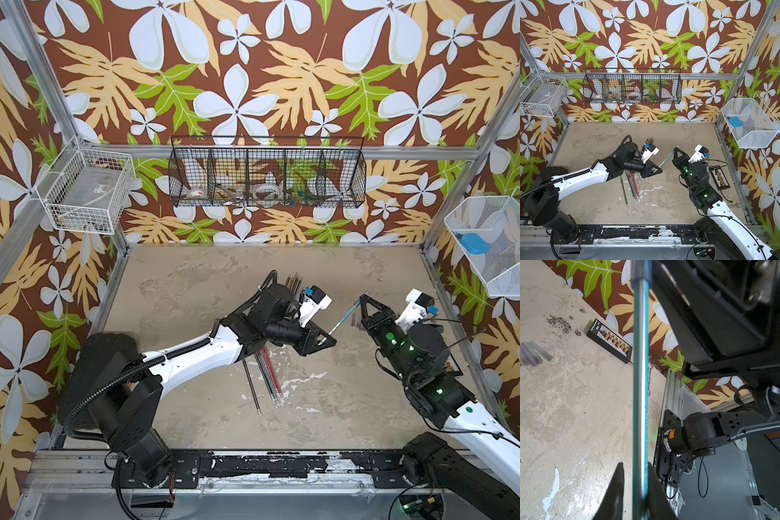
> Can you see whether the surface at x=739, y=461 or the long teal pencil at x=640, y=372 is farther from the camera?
The surface at x=739, y=461
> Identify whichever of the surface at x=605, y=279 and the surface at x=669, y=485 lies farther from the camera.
The surface at x=605, y=279
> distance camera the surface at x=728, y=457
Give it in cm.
64.6 cm
